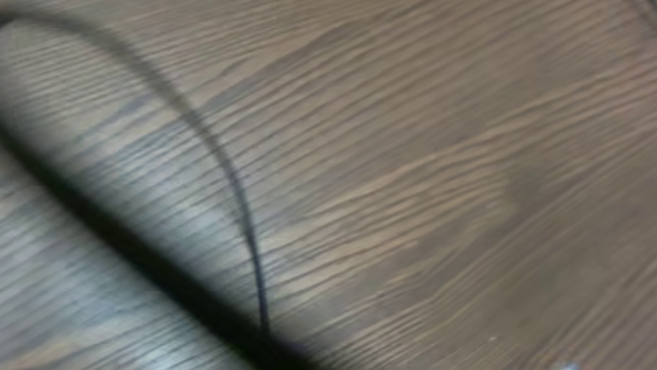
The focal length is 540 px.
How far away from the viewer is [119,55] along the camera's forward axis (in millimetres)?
352

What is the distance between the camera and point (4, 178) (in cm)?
30.1

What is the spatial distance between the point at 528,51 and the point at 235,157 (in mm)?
289

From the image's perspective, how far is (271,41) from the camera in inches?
15.73

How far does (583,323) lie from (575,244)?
0.207 feet

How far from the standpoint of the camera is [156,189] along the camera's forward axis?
0.334m

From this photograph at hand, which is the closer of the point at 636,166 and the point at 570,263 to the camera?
the point at 570,263

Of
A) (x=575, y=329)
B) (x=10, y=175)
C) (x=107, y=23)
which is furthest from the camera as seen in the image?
(x=575, y=329)

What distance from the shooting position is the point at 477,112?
1.484ft

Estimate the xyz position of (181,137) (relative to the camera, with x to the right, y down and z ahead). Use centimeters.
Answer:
(-9.8, -3.2, 35.1)

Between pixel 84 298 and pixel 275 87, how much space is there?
0.635 feet

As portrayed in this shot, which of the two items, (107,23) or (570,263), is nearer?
(107,23)

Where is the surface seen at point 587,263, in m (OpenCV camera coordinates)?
(0.208, 0.065, 0.449)

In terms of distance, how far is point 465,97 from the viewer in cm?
45.2

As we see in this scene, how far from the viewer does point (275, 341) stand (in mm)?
334

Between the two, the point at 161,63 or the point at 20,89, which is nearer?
the point at 20,89

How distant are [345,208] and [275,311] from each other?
9.0 cm

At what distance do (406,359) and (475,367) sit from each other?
0.055 metres

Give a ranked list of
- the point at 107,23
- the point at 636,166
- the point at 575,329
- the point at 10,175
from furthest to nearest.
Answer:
the point at 636,166
the point at 575,329
the point at 107,23
the point at 10,175

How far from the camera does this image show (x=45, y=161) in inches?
12.33

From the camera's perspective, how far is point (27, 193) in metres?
0.304

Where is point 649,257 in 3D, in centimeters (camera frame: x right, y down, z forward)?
(27.2, 6.2, 47.6)

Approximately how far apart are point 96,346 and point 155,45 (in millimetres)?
203
